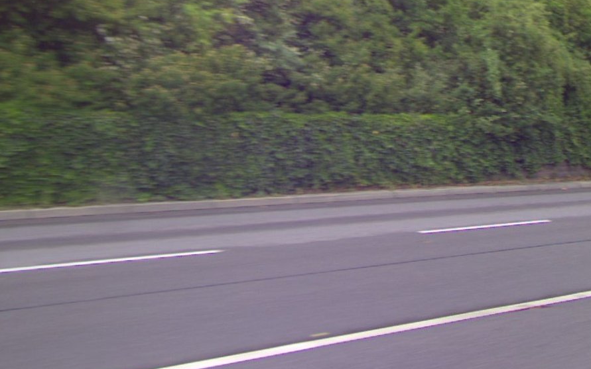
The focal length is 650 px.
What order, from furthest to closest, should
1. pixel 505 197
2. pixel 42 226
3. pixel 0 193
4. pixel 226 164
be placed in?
pixel 505 197 > pixel 226 164 > pixel 0 193 > pixel 42 226

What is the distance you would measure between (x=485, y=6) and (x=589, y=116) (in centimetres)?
402

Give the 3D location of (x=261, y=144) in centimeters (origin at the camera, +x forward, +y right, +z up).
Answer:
(1218, -64, 72)

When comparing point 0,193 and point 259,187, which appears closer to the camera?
point 0,193

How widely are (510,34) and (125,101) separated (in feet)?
29.8

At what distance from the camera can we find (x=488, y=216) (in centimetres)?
996

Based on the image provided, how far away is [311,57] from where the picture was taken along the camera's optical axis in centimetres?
1365

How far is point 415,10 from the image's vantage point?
15.6 meters

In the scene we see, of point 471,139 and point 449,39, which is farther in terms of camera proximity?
point 449,39

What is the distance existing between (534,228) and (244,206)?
14.4ft

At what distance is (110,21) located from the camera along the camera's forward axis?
38.9 feet

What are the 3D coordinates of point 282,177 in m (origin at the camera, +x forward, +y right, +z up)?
(12.35, -0.25, 0.13)

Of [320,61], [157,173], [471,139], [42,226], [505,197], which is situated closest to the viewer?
[42,226]

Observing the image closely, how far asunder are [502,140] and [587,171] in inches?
126

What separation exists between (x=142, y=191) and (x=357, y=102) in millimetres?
5830

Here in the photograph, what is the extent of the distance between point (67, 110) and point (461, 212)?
257 inches

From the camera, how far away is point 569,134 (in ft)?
55.2

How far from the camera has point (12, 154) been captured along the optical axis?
1009 centimetres

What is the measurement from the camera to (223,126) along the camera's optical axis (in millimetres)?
11860

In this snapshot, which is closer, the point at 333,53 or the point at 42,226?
the point at 42,226

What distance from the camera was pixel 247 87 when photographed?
12.5 metres

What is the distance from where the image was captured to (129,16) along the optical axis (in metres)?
11.8

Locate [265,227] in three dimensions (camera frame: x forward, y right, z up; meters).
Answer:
(8.74, -0.40, -0.54)
